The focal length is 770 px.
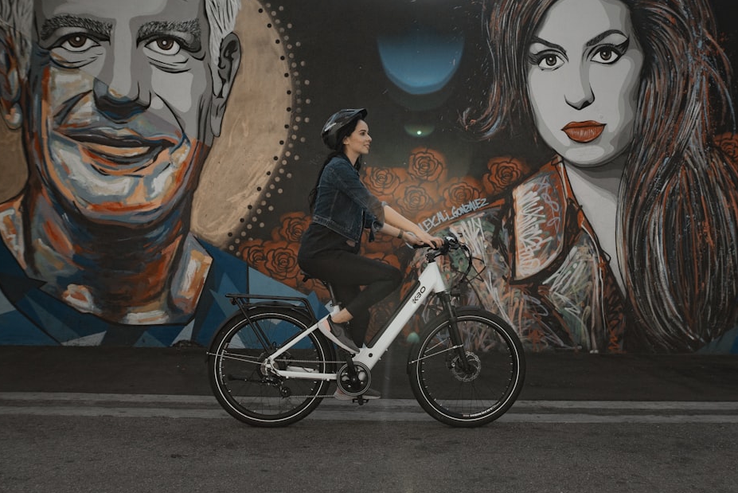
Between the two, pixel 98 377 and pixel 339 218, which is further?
pixel 98 377

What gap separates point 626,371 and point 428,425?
2.60 metres

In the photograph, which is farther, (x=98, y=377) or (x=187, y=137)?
(x=187, y=137)

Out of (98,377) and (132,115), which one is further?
(132,115)

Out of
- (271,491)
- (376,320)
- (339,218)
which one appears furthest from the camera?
(376,320)

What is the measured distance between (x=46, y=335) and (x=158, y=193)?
1.75 meters

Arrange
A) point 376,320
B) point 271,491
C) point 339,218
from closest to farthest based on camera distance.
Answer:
point 271,491
point 339,218
point 376,320

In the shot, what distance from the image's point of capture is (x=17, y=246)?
7.49 metres

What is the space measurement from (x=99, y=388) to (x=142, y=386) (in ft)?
1.02

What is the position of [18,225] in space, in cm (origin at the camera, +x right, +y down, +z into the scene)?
(-339, -20, 750)

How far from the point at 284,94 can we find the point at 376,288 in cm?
340

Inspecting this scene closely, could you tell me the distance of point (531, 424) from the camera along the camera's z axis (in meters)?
4.89

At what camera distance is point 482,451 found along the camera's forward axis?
4266 mm

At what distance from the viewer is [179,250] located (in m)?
7.52

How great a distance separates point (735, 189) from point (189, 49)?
5.48 metres

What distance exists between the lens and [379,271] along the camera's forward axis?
186 inches

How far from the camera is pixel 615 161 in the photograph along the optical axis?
752cm

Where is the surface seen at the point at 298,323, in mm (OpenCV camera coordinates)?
(-437, 477, 4766)

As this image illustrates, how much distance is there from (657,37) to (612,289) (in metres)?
2.49

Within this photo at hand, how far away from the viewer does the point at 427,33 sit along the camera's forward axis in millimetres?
7449

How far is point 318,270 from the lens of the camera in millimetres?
4777

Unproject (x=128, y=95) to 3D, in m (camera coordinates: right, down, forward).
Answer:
(-2.32, -1.45, 7.45)

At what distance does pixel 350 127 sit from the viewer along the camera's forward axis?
477 cm
